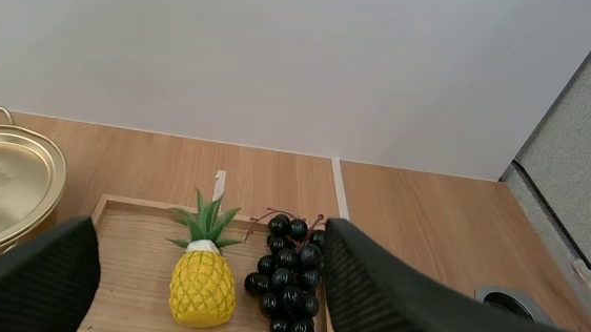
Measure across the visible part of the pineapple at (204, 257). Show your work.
Physical span: about 12.6 cm
Endpoints: (204, 200), (204, 327)
Span in pixels = 327 - 200 = 127 px
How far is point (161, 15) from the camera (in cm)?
48.6
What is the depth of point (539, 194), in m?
0.56
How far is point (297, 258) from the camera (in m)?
0.39
